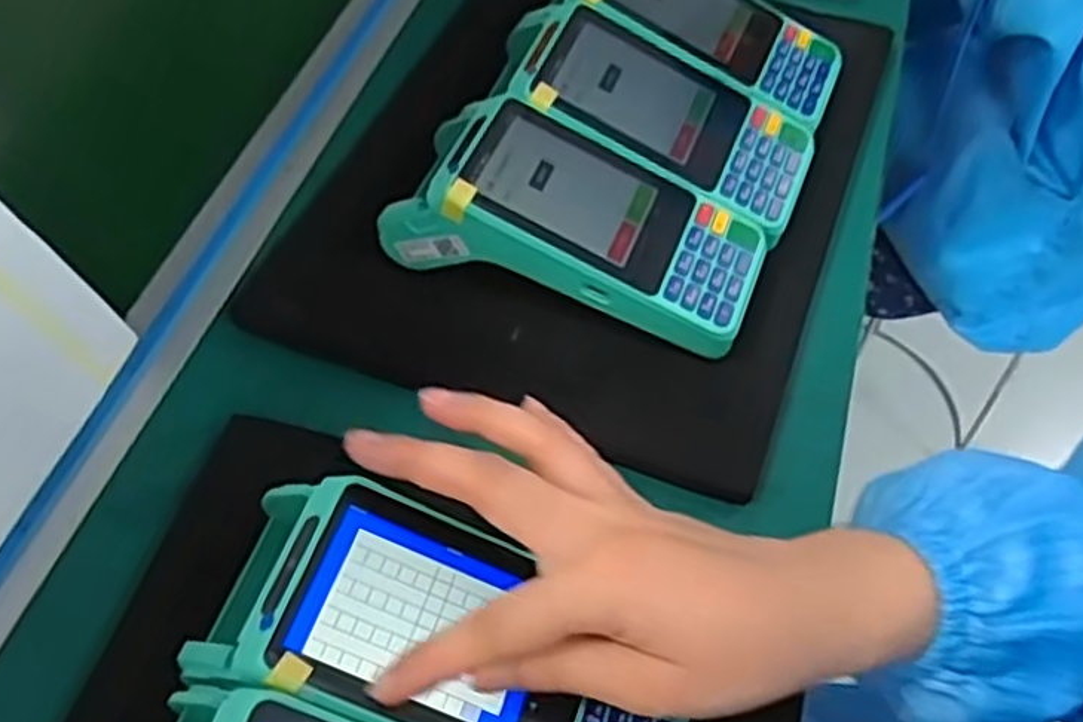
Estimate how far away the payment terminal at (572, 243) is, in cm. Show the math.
Endpoints: (384, 209), (743, 317)
Actual size ≈ 17.5 cm
Size in pixels = sqrt((743 - 384)^2 + (317 - 209)^2) = 375 px
Focal length ≈ 960 px
Depth = focal length * actual size / size in pixels = 960 * 17.5 / 375 = 44.8 cm
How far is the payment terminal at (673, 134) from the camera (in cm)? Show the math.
Endpoints: (510, 36), (800, 185)
Actual size ≈ 16.8 cm
Size in pixels = sqrt((800 - 510)^2 + (185 - 36)^2) = 326 px
Depth = focal length * actual size / size in pixels = 960 * 16.8 / 326 = 49.5 cm
